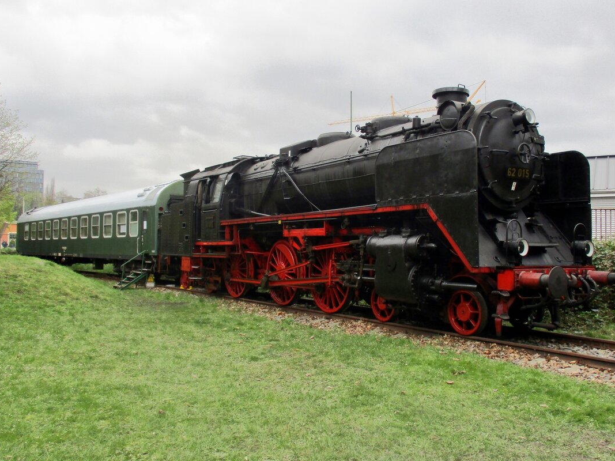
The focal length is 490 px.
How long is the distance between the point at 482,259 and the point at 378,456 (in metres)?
3.87

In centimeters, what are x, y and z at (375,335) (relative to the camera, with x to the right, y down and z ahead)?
(108, 167, 774)

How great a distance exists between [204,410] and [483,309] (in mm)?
4404

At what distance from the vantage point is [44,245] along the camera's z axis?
1006 inches

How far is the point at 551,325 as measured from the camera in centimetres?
707

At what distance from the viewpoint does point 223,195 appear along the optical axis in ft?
41.9

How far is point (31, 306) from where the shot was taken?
30.2 feet

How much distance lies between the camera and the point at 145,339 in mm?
7368

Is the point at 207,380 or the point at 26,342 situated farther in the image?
the point at 26,342

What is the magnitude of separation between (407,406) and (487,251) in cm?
312

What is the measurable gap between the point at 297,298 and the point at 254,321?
254cm

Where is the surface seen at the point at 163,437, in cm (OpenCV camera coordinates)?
(-112, 161, 385)

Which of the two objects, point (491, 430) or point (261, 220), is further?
point (261, 220)

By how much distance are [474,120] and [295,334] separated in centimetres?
433

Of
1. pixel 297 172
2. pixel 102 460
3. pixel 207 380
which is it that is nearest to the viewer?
pixel 102 460

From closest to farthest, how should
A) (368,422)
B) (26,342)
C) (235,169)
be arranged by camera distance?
1. (368,422)
2. (26,342)
3. (235,169)

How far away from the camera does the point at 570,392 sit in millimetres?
4795

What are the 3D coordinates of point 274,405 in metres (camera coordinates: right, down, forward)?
(-0.31, 1.62, 4.55)

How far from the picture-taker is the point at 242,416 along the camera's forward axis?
4.29m

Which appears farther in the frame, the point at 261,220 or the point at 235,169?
the point at 235,169

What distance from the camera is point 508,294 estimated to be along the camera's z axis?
6.66 m

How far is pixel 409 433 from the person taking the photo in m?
3.92

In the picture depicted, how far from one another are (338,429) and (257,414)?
759 mm
